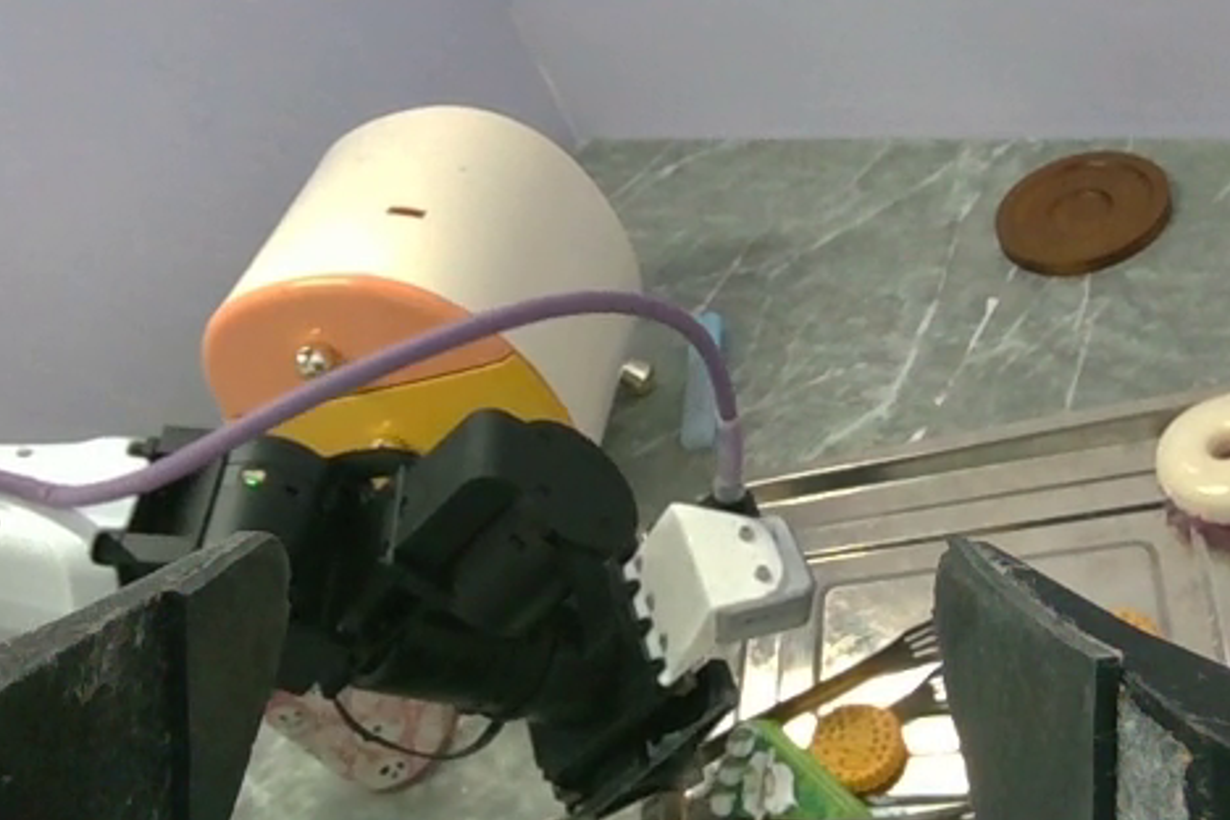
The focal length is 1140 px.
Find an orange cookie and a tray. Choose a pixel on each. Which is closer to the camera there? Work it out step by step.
Orange cookie: at (858, 750), depth: about 55.9 cm
Tray: at (1036, 487), depth: about 62.9 cm
Depths: 55.9 < 62.9
Closer to the camera: orange cookie
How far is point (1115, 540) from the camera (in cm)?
58.6
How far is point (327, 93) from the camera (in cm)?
94.7
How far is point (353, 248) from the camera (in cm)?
62.6
